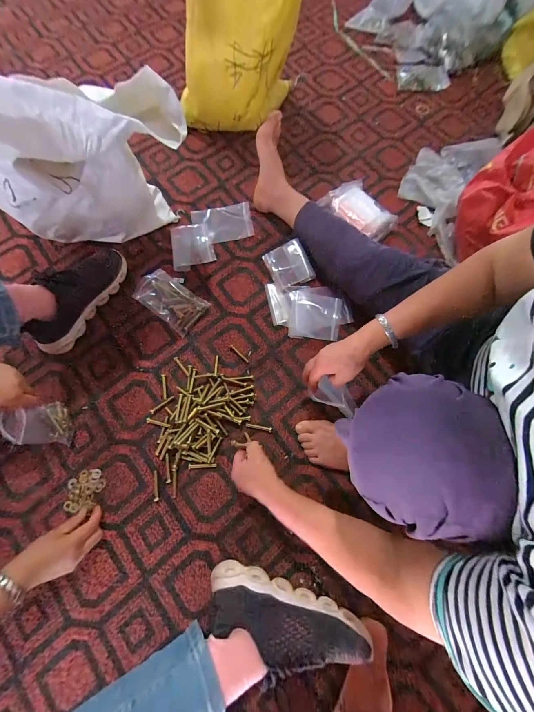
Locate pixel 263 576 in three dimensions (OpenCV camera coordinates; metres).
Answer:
(-0.006, 0.360, 0.448)

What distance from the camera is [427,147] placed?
2.536ft

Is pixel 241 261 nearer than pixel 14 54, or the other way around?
pixel 241 261

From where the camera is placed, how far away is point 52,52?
0.861 metres

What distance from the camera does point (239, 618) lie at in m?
0.409

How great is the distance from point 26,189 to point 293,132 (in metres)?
0.702

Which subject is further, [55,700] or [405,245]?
[405,245]

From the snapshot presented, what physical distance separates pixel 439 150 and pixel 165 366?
94.4 centimetres

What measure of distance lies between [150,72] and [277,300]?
408 mm

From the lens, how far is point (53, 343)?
0.573 metres

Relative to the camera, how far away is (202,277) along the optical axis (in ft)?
2.142

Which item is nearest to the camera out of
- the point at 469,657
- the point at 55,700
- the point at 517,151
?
the point at 469,657

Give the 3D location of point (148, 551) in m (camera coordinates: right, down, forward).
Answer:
(-0.214, 0.354, 0.497)

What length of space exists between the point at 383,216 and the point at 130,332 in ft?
2.153

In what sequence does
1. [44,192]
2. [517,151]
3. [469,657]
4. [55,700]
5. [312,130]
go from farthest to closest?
[312,130], [517,151], [55,700], [44,192], [469,657]

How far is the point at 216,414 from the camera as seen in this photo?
545 mm

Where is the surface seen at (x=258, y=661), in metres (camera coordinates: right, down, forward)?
(-0.012, 0.422, 0.379)

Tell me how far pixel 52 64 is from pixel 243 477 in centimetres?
132.3

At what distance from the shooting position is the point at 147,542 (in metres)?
0.501

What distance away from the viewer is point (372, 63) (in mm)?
871

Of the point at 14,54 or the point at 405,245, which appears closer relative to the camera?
the point at 405,245

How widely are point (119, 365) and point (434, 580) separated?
611 mm

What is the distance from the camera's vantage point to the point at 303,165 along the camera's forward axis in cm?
75.1
